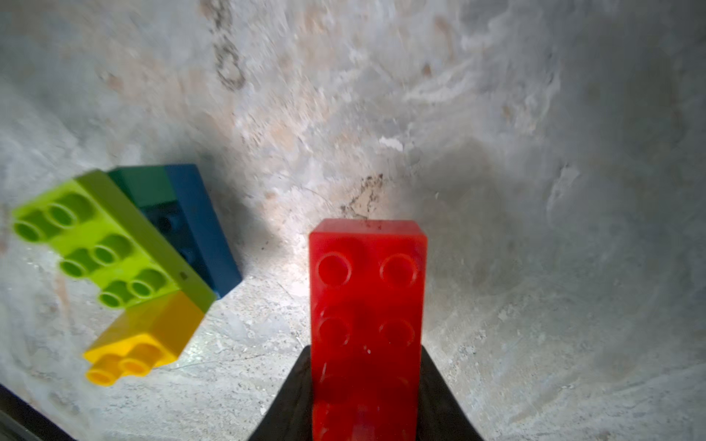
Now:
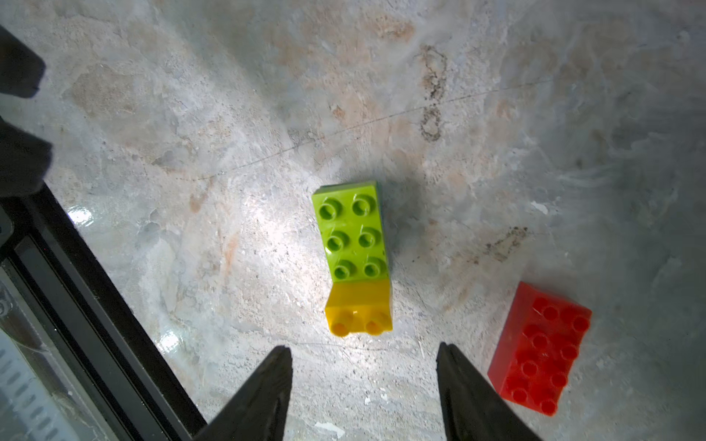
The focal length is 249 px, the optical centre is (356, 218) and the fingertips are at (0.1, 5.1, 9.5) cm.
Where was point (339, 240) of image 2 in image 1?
[75, 263]
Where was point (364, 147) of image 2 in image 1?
[160, 120]
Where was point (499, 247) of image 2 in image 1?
[356, 206]
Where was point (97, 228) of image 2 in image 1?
out of view
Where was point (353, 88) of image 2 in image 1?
[118, 42]
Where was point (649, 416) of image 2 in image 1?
[567, 359]
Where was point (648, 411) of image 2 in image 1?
[565, 354]
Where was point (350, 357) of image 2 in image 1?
[230, 371]
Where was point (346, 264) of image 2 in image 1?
[115, 287]
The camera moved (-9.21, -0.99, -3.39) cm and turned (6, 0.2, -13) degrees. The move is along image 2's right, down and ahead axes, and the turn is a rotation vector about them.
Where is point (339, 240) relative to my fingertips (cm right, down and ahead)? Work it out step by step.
In image 1: (75, 263)
Lens distortion: small
Corrected for the turn = (75, 263) rotated by (-6, -0.2, 13) degrees = (64, 224)
Shift in x = 64 - 339 = -275 px
Pixels from centre = 64 - 356 = -292 px
Depth = (focal length * move right - pixels from centre * move ahead) / shift = (249 * (-9.21) - (-292) * (-3.39)) / (-275) = (-2293.29 - 989.88) / (-275) = -3283.17 / (-275) = 11.9 cm
Right of the camera = (x - centre x) * depth / focal length = (339 - 356) * 11.9 / 249 = -0.8 cm
Down from the camera = (y - centre y) * depth / focal length = (240 - 218) * 11.9 / 249 = 1.1 cm
Offset = (right, down, depth) - fingertips = (-0.8, 1.1, 11.9) - (0.1, 5.1, 9.5) = (-0.9, -4.0, 2.4) cm
Between the fingers? no
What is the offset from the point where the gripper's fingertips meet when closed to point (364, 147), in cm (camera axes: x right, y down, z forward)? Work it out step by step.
In image 1: (160, 120)
Lens distortion: small
Corrected for the turn = (160, 120) rotated by (-6, -0.2, 13) degrees = (190, 109)
Shift in x = 190 - 364 = -174 px
Pixels from centre = 190 - 356 = -166 px
Depth = (focal length * move right - pixels from centre * move ahead) / shift = (249 * (-9.21) - (-166) * (-3.39)) / (-174) = (-2293.29 - 562.74) / (-174) = -2856.03 / (-174) = 16.4 cm
Right of the camera ~ 0.5 cm
Down from the camera ~ -4.4 cm
Offset = (right, down, depth) - fingertips = (0.5, -4.4, 16.4) - (0.1, 5.1, 9.5) = (0.4, -9.5, 6.9) cm
Between the fingers? no
